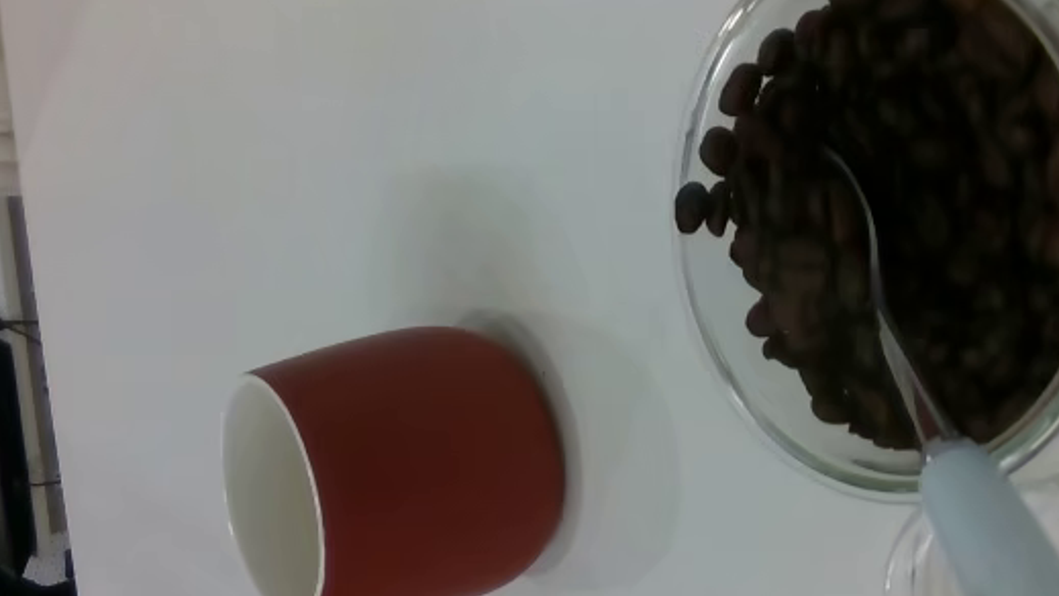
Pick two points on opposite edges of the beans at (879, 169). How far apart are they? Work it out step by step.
True span ≈ 7.5 cm
Endpoints: (774, 30), (1045, 388)
Span in the image = √((1045 − 774)² + (388 − 30)²) = 449 px
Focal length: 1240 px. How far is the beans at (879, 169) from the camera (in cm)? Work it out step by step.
Depth = focal length × true span ÷ span in the image = 1240 × 7.5 ÷ 449 = 20.7 cm
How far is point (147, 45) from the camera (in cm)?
65.6
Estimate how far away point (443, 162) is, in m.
0.437
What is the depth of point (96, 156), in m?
0.757
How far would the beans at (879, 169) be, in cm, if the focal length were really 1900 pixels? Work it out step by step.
Depth = focal length × true span ÷ span in the image = 1900 × 7.5 ÷ 449 = 31.7 cm
